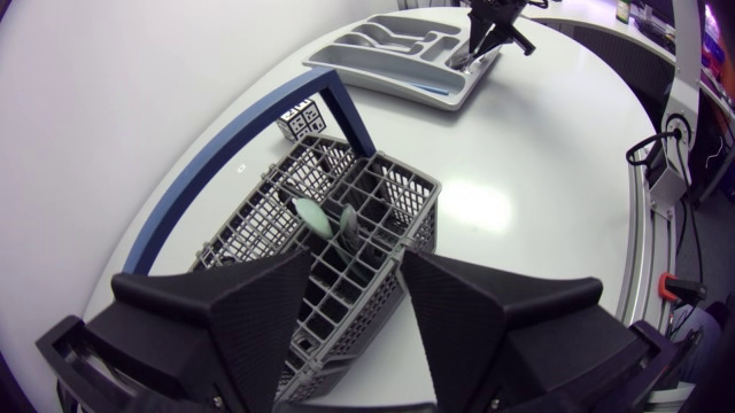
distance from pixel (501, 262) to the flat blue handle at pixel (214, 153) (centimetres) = 28.0
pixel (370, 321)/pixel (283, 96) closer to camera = pixel (283, 96)
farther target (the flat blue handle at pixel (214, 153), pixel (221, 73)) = pixel (221, 73)
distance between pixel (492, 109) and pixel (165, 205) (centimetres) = 43.6
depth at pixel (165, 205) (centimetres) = 10.1
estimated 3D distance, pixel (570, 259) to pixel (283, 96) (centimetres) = 32.3
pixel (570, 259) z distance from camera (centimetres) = 21.4
